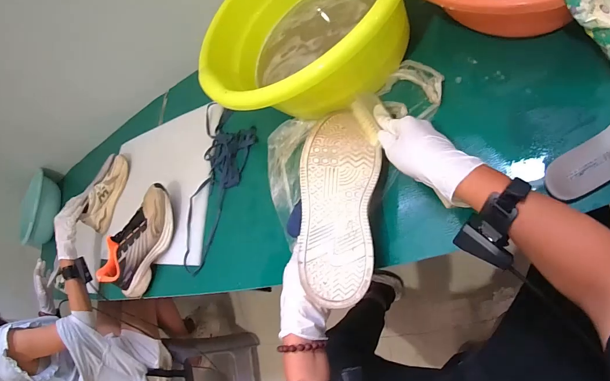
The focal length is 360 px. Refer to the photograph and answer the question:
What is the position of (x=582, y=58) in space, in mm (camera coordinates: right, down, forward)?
(377, -178, 353)

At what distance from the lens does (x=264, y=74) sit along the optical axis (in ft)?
2.092

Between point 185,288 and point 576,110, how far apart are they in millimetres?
742

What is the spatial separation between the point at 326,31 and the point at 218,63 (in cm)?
20.3

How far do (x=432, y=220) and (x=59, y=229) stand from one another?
90.9 cm

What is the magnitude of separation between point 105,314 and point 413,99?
1207 millimetres

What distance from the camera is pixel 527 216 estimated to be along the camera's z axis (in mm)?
287

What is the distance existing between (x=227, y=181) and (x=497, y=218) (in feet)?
1.614

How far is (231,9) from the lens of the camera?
0.594m

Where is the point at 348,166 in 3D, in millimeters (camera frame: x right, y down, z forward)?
(57, -30, 458)

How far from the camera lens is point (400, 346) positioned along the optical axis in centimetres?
102.2

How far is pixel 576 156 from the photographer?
340 mm

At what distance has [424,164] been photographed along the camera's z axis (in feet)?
1.247

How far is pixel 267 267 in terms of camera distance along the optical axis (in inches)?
23.15

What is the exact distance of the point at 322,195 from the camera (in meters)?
0.442

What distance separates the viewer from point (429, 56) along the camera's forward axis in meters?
0.506

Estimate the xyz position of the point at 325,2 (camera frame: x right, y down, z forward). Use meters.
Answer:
(0.031, -0.361, 0.614)
